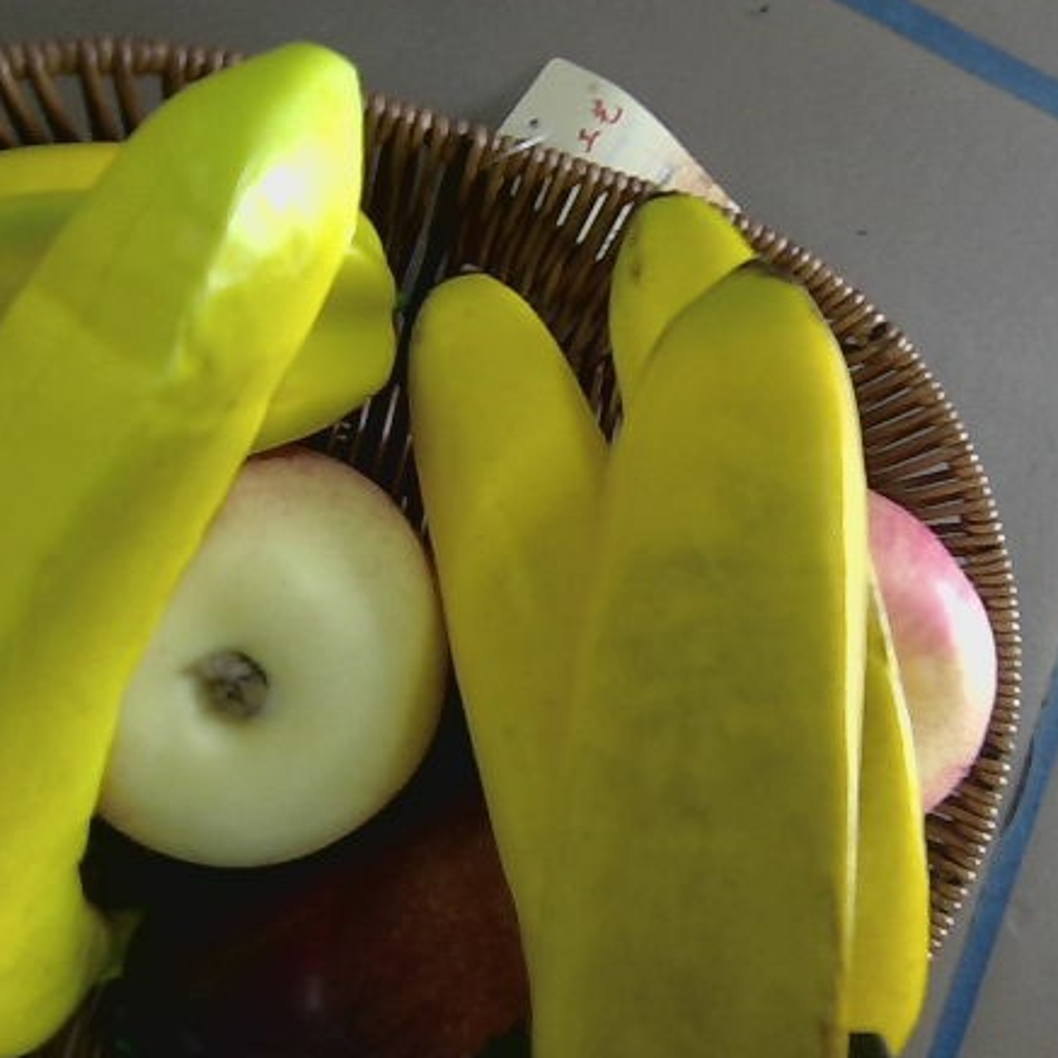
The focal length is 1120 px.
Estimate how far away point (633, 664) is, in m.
0.129
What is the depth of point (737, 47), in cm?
29.7
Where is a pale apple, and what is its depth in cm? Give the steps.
Location: (274, 693)
Edge pixels: (205, 863), (388, 497)
Apparent span = √((388 − 205)² + (863 − 497)²) = 409 px
True span ≈ 7.4 cm
Depth = focal length × true span / apparent span = 1120 × 7.4 / 409 = 20.3 cm
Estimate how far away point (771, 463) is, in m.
0.130
